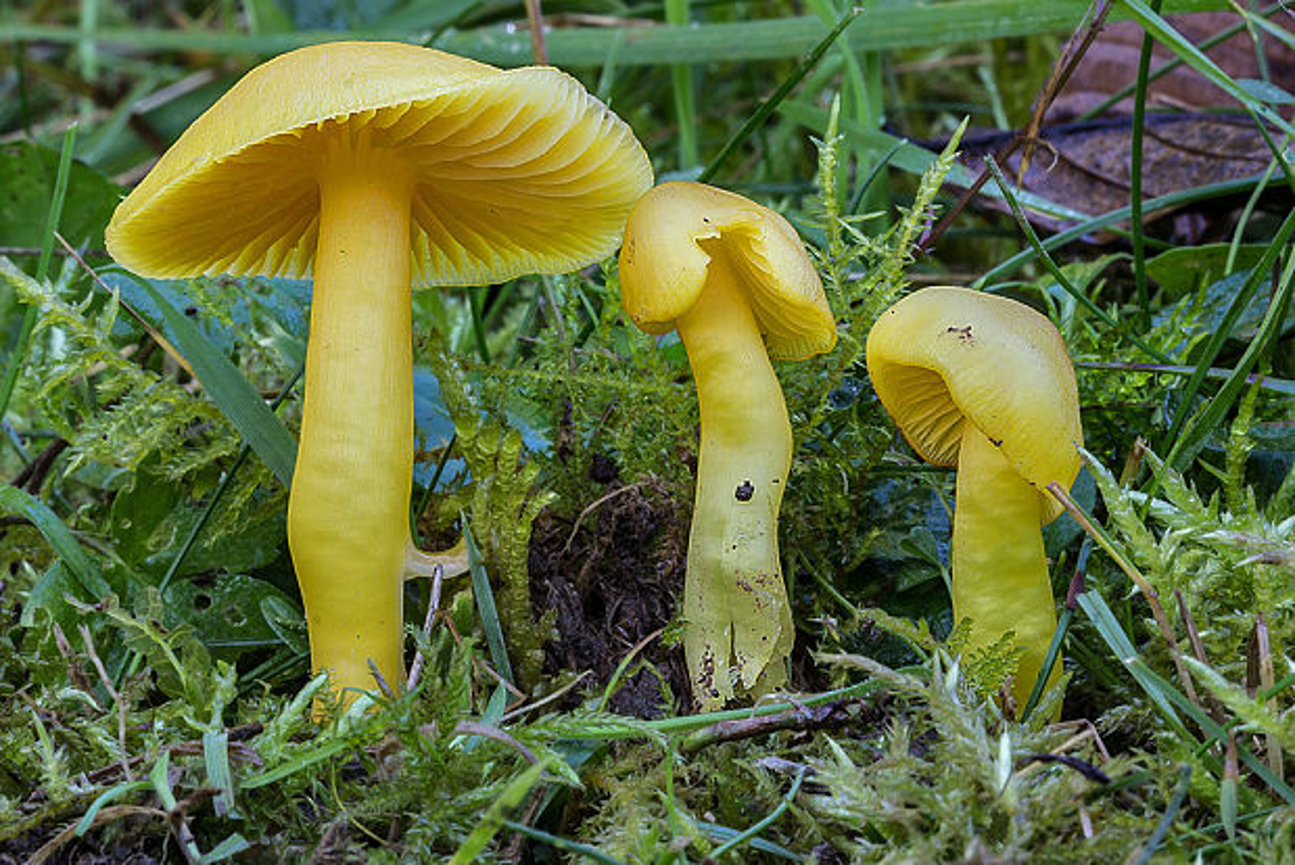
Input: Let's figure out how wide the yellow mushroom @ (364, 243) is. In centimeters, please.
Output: 5.1
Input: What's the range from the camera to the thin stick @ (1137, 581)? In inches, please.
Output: 6.5
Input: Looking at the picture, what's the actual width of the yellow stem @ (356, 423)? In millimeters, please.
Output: 11
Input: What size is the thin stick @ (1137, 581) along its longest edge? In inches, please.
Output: 1.0
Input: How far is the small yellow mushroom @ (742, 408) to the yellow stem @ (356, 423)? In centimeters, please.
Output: 4.0
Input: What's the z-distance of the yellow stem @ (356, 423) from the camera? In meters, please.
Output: 0.178
